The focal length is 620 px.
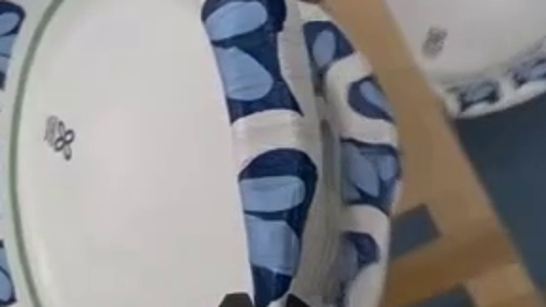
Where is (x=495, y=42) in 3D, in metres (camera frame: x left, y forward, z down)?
(-0.115, 0.342, -0.057)

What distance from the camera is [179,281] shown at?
0.152 m

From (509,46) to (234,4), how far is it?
0.276 meters

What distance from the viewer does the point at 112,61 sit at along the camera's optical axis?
0.169 metres

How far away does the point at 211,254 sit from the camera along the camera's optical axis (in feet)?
0.478

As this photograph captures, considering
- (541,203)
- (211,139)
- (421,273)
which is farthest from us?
(541,203)

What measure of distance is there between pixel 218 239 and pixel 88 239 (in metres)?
0.050

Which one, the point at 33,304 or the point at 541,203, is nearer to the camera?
the point at 33,304

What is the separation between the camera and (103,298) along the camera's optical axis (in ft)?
0.550

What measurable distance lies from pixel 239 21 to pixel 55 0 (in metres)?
0.104

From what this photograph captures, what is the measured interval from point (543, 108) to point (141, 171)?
10.05 inches

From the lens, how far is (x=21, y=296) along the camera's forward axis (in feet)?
0.589

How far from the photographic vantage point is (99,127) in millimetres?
173

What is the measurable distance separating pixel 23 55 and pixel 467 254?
148mm

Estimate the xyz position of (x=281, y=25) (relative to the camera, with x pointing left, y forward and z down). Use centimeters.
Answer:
(-0.1, 9.6, -1.9)

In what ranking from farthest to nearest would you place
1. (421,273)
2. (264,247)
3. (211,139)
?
(421,273) → (211,139) → (264,247)

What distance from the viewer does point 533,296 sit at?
0.581ft

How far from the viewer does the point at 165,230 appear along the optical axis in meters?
0.157

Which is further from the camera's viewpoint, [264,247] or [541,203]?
[541,203]

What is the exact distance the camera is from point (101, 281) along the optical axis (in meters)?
0.169

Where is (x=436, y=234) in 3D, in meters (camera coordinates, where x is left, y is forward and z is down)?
(-0.050, 0.196, 0.026)

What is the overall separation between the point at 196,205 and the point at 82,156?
0.155ft

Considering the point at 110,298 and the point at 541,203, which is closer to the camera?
the point at 110,298
